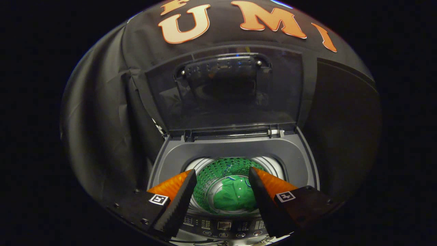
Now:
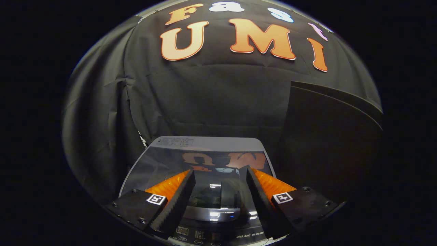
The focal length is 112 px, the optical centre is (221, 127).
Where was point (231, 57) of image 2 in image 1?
[243, 34]
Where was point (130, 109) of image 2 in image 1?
[140, 99]
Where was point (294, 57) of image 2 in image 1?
[305, 36]
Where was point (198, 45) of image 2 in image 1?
[205, 25]
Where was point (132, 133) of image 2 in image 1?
[146, 123]
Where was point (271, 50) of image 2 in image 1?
[282, 29]
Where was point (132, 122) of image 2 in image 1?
[145, 111]
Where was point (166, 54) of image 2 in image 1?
[169, 38]
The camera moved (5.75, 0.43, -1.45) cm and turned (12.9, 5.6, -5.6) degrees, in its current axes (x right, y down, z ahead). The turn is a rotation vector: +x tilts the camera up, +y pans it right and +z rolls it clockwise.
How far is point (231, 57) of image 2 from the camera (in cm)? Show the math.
In image 1: (243, 34)
Lens distortion: too large to triangulate
Depth by eye ≈ 45.5 cm
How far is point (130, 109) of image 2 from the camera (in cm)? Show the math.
In image 1: (140, 99)
Lens distortion: too large to triangulate
Depth by eye ≈ 57.3 cm
